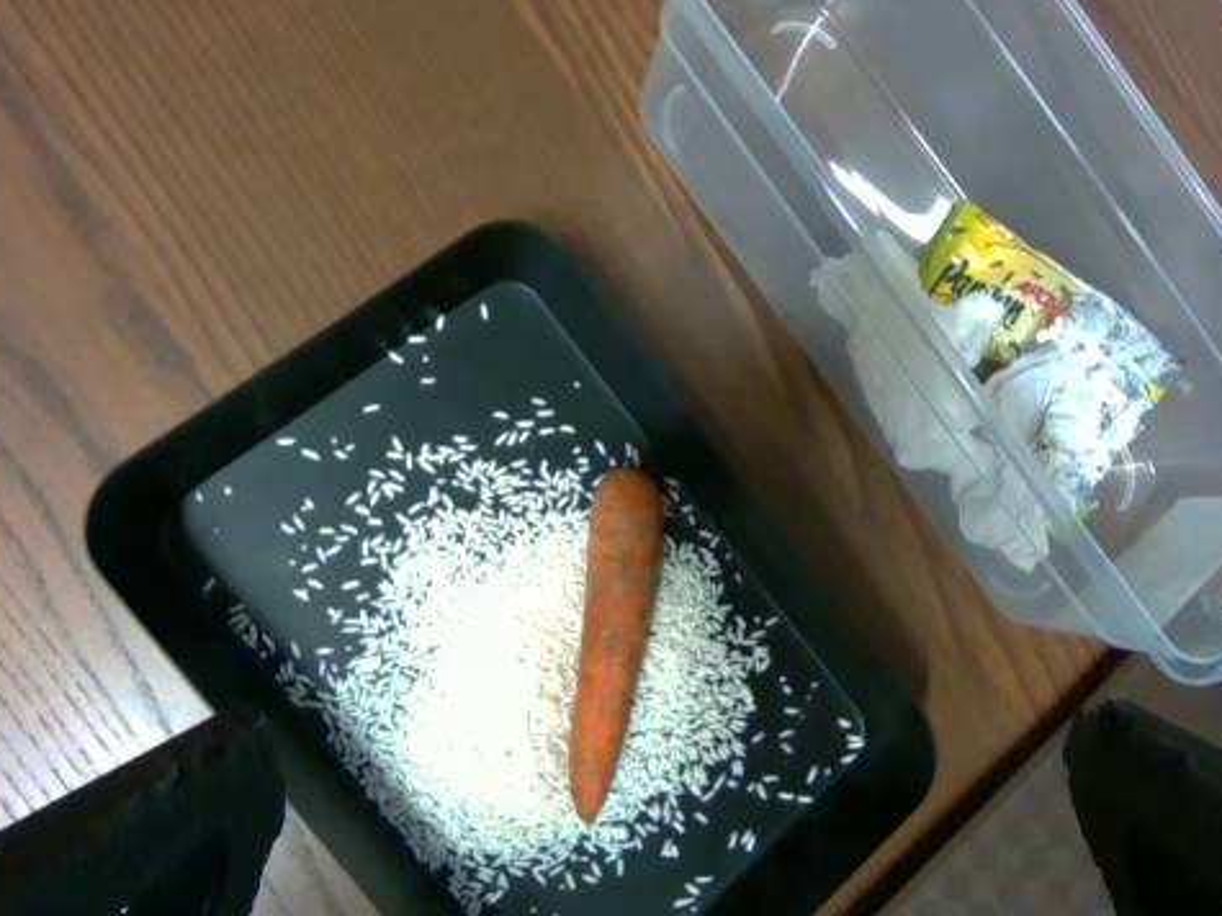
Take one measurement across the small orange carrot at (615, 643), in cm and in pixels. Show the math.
True size ≈ 12.7 cm
Edge pixels: (600, 807), (632, 469)
Size in the image = √((632 − 600)² + (807 − 469)²) = 340 px
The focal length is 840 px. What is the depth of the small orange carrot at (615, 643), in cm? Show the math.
Distance = focal length × true size ÷ size in the image = 840 × 12.7 ÷ 340 = 31.4 cm
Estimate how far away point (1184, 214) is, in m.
0.32
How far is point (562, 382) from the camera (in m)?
0.34
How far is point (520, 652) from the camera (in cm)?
32.1
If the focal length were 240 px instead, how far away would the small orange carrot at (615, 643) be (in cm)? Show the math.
Distance = focal length × true size ÷ size in the image = 240 × 12.7 ÷ 340 = 9.0 cm
